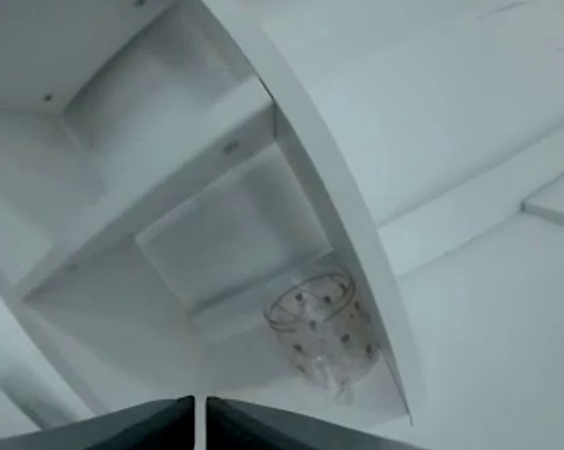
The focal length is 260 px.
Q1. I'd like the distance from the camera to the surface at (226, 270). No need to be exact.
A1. 41cm

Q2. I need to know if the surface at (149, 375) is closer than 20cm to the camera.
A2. no

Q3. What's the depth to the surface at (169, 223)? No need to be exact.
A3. 39cm

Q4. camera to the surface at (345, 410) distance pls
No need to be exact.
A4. 21cm

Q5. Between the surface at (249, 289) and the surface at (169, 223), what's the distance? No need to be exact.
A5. 16cm

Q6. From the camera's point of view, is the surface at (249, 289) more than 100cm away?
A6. no

